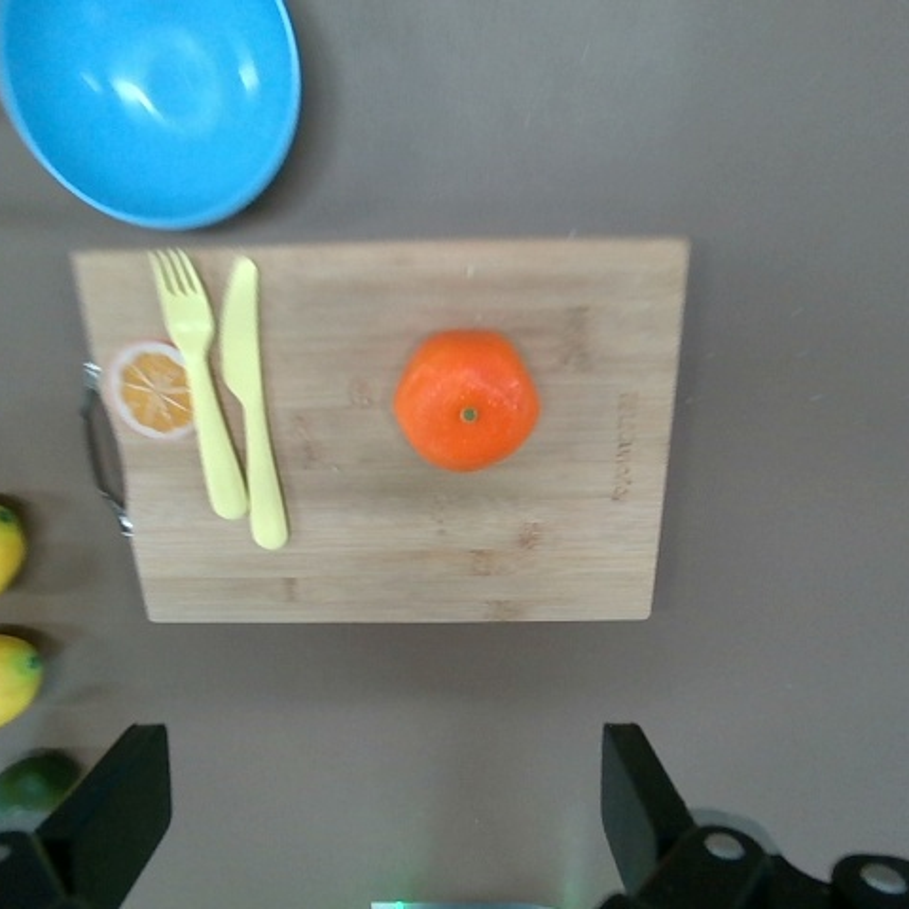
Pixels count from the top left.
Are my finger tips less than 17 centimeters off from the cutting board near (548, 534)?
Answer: Nope.
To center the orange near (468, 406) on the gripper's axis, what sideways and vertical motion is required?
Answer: Right: 2.7 centimeters, then up: 7.2 centimeters.
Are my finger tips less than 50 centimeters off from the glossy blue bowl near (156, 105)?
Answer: Yep.
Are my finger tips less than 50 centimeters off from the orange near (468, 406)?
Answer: Yep.
